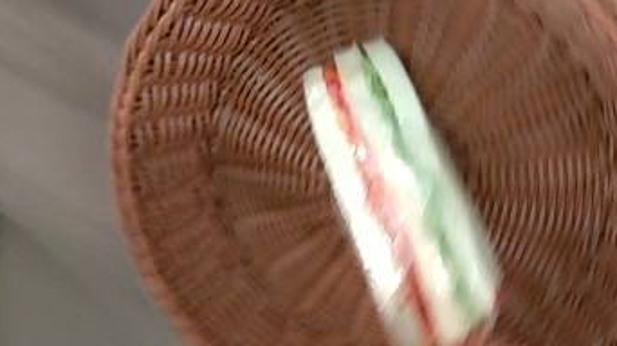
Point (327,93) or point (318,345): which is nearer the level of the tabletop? point (318,345)
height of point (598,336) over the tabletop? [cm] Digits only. 5
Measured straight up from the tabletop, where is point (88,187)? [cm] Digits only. 0
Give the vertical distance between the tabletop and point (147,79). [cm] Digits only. 5
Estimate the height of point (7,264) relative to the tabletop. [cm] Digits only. 0
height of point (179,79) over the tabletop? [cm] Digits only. 3
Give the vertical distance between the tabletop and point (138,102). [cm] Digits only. 5
